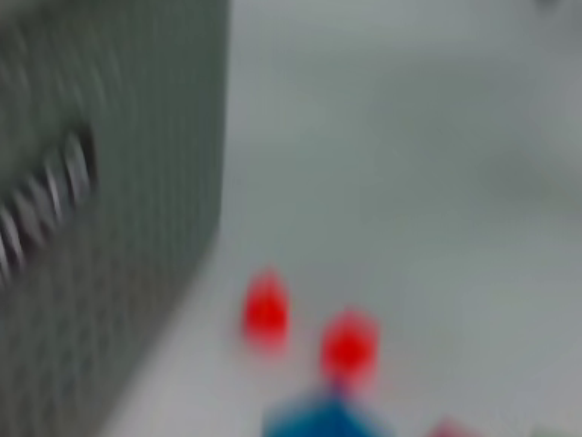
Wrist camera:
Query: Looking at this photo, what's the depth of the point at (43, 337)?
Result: The depth is 9.7 in.
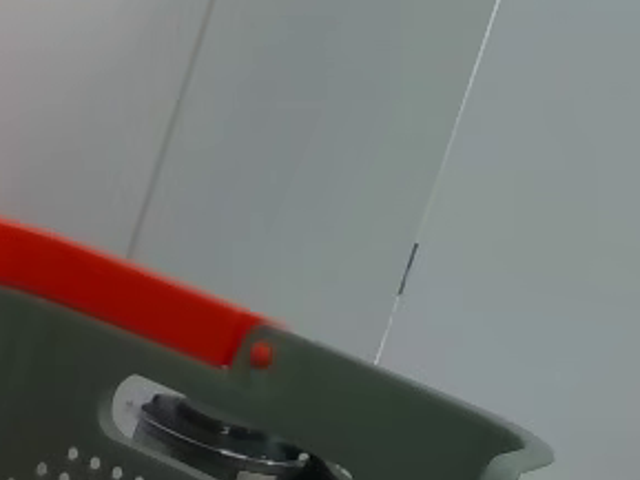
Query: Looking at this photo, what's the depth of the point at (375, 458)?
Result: The depth is 18.4 in.
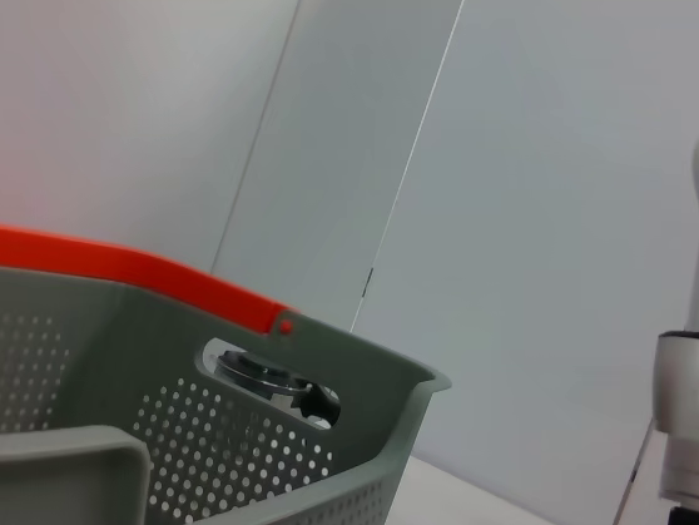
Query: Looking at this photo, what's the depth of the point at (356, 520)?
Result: The depth is 14.2 in.
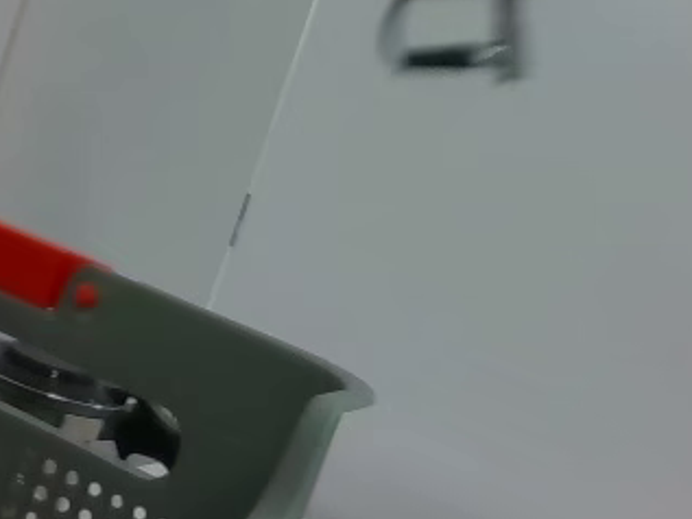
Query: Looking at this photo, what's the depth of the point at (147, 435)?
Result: The depth is 24.7 in.
